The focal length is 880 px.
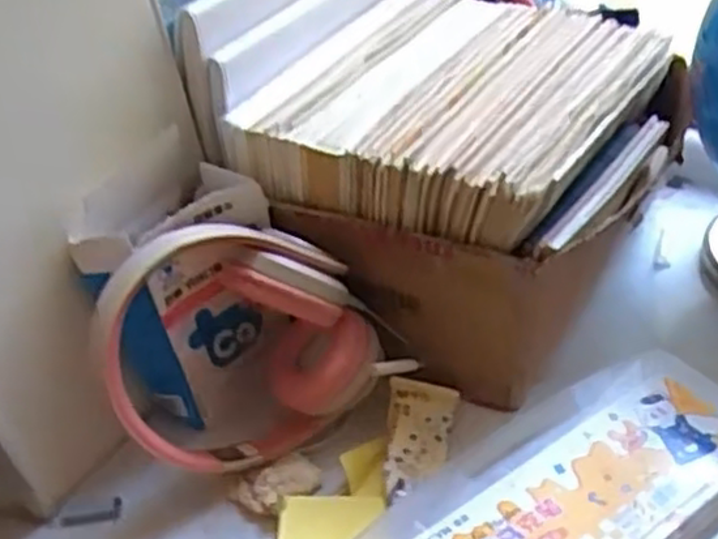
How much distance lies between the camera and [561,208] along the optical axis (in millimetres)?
594

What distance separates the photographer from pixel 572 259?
56.7 centimetres

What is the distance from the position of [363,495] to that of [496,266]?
0.179 meters

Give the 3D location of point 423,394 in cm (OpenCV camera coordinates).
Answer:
(4.9, 9.3, 64.4)

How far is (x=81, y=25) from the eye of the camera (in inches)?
25.86

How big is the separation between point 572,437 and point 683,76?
33.1 centimetres

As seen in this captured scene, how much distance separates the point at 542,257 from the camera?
1.826 feet

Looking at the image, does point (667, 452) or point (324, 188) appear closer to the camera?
point (667, 452)

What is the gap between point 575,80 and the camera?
64.6cm

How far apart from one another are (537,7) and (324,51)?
19.0 cm

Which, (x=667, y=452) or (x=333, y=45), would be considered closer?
(x=667, y=452)

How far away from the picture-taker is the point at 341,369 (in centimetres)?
60.3

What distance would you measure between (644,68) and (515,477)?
318 mm

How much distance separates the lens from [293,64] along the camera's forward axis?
69.0cm

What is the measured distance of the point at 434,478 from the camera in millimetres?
570

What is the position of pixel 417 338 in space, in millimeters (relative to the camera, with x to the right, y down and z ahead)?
(45, 53, 654)

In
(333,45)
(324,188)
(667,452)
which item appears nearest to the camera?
(667,452)

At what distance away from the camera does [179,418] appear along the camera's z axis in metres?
0.670

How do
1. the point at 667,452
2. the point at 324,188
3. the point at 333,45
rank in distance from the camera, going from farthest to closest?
the point at 333,45, the point at 324,188, the point at 667,452

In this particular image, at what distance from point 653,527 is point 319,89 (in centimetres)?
38.5

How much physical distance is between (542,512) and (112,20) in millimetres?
427

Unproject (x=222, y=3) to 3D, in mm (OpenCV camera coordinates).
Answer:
(-85, -174, 647)
